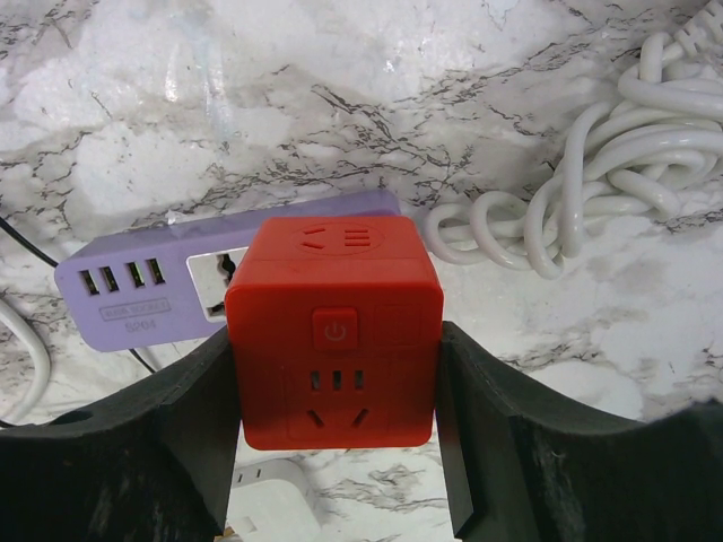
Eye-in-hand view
Tell me how wide the red plastic cube socket located at (334,298) is. Tell me briefly.
Around 0.057 m, I'd say.
How far from the red plastic cube socket located at (334,298) is the purple power strip located at (119,315)? Tell me briefly.
Around 0.140 m.
Which one is more in the foreground, the red plastic cube socket located at (334,298) or the purple power strip located at (119,315)? Tell me briefly.
Looks like the red plastic cube socket.
